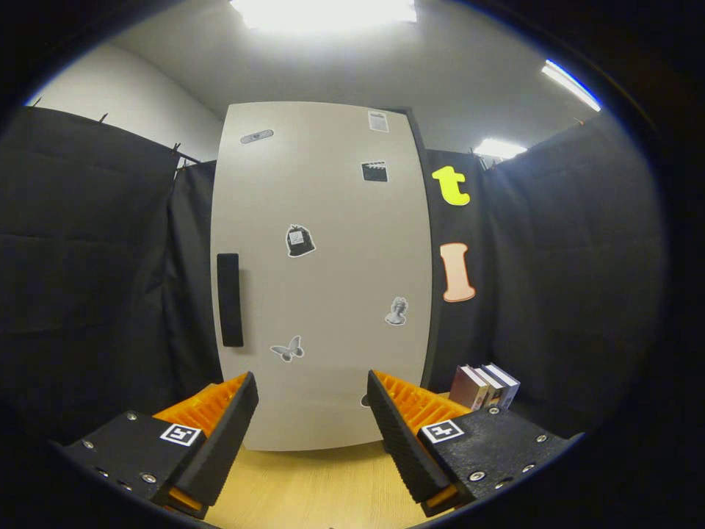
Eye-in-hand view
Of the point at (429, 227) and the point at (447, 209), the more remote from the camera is the point at (447, 209).
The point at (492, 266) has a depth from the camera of 107.2 cm.
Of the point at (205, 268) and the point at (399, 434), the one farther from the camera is the point at (205, 268).
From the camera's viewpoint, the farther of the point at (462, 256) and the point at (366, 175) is the point at (462, 256).
